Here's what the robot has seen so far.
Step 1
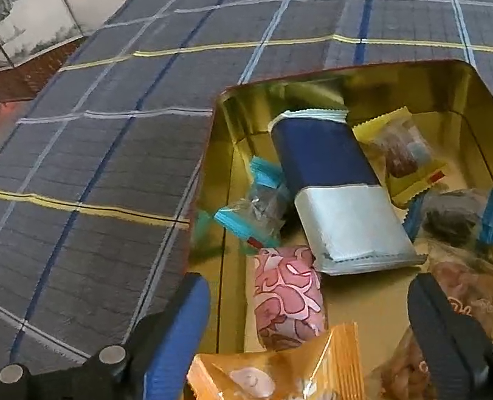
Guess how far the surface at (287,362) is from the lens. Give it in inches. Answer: ~5.6 inches
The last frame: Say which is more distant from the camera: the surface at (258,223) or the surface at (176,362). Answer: the surface at (258,223)
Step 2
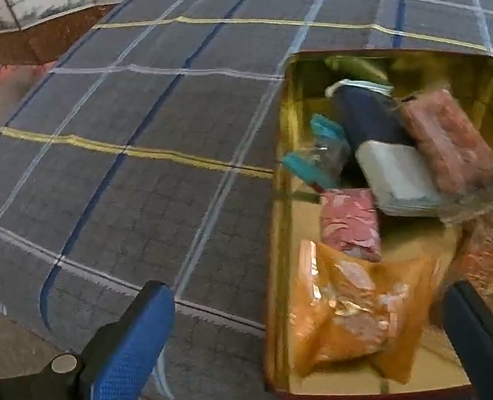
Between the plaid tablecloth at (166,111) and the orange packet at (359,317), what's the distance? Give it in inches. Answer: ~9.8 inches
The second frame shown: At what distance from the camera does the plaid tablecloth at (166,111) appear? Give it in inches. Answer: ~13.1 inches
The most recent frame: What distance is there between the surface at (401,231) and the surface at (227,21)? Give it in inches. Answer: ~13.2 inches
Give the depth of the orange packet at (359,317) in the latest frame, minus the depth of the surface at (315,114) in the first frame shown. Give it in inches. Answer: -3.0 inches
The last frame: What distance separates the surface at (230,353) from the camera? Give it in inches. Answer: ~7.8 inches
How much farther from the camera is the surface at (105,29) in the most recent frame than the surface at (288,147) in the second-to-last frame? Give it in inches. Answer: 10.0 inches
